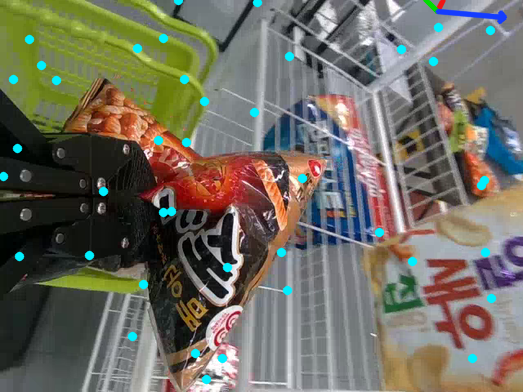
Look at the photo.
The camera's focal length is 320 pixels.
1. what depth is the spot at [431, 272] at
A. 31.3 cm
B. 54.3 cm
A
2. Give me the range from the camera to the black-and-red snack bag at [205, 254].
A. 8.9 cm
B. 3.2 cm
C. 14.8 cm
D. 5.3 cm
C
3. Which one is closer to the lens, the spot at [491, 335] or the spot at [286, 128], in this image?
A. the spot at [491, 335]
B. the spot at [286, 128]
A
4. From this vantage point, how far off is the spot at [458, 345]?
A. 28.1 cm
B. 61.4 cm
A
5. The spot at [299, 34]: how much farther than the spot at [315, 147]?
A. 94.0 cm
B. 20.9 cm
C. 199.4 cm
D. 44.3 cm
C
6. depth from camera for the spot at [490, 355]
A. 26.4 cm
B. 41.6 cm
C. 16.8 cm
A
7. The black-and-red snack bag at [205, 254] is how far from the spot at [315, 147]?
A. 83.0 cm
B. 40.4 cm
B
